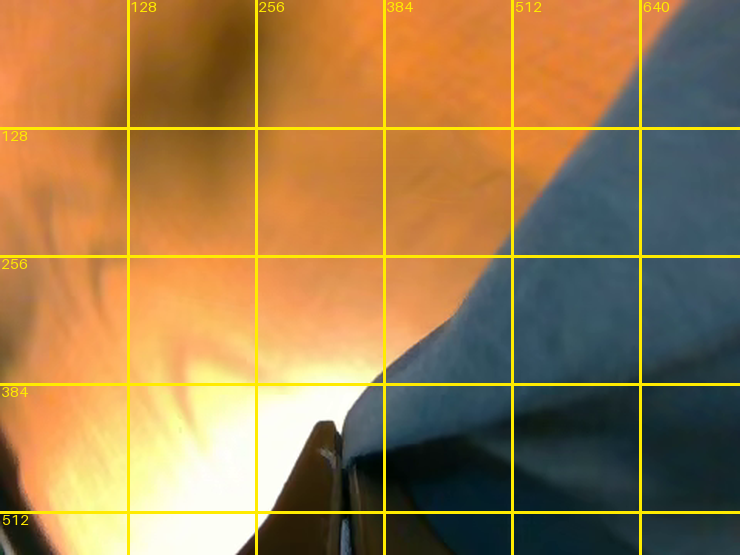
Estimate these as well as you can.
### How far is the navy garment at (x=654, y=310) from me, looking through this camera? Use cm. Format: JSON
{"answer_cm": 24.7}

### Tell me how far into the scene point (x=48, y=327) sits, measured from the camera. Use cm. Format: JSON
{"answer_cm": 36.9}

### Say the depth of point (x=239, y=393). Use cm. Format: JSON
{"answer_cm": 30.6}

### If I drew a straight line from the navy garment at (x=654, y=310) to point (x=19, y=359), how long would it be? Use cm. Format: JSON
{"answer_cm": 43.2}

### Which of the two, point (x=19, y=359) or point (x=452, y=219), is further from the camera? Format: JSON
{"answer": "point (x=19, y=359)"}

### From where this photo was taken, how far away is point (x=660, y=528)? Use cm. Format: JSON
{"answer_cm": 23.1}

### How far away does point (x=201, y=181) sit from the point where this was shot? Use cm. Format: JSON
{"answer_cm": 35.1}

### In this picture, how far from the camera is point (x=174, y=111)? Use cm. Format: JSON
{"answer_cm": 37.3}

